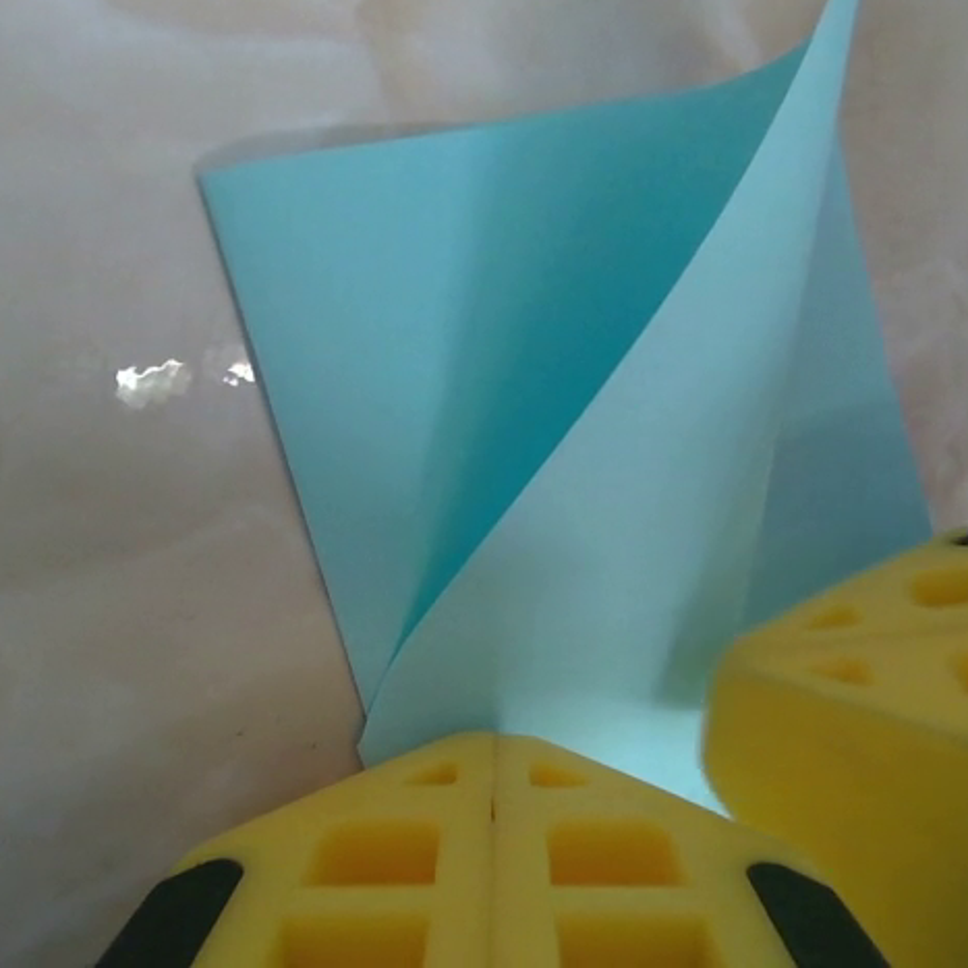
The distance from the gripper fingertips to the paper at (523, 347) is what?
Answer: 4.9 centimetres.
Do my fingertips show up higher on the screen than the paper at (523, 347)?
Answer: No.
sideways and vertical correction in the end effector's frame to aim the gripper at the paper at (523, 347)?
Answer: Right by 0.3 centimetres, up by 4.5 centimetres.
